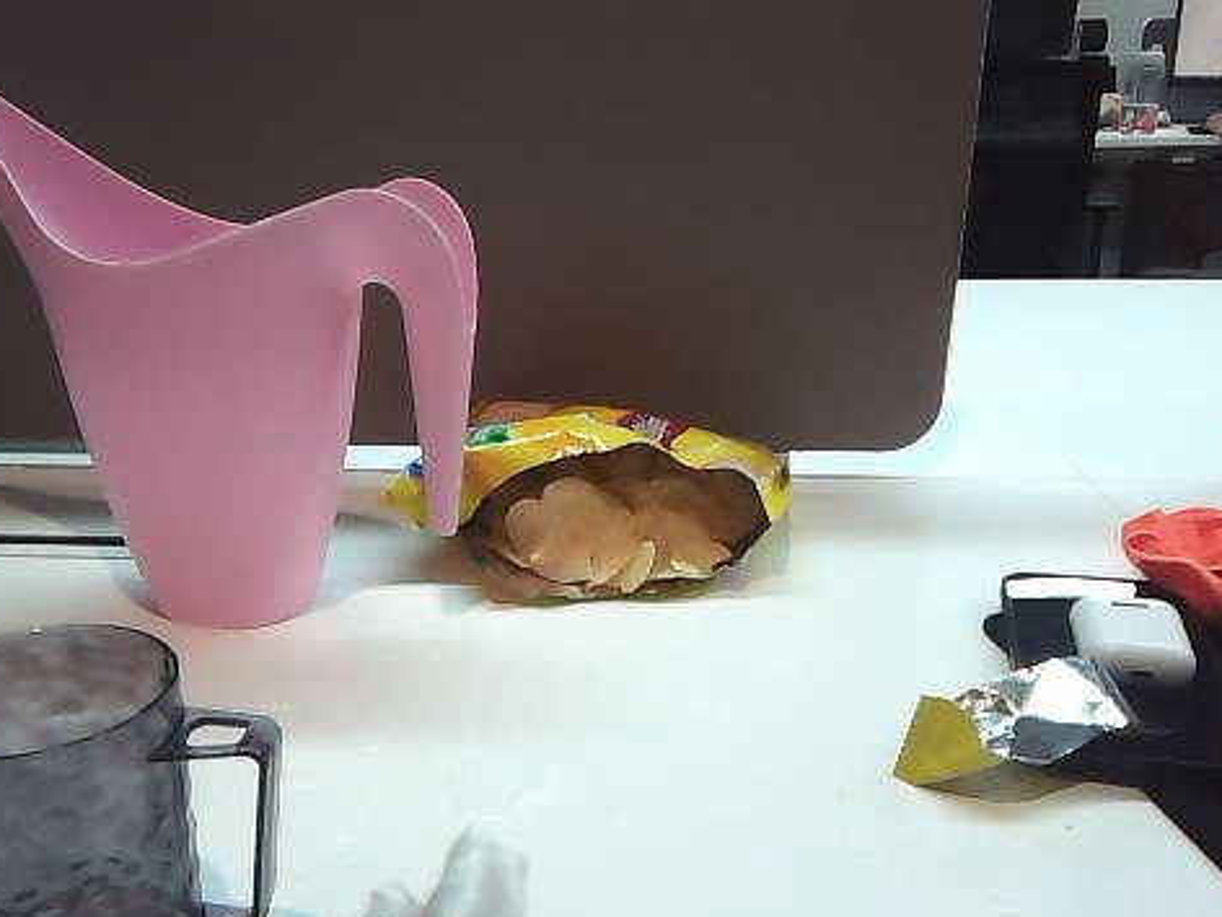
Tip to tip, the foil wrapper located at [982, 742] measures about 90mm.
From the image, the width of the foil wrapper located at [982, 742] is estimated at 45mm.
The distance between the lens and the foil wrapper located at [982, 742] is 435mm.
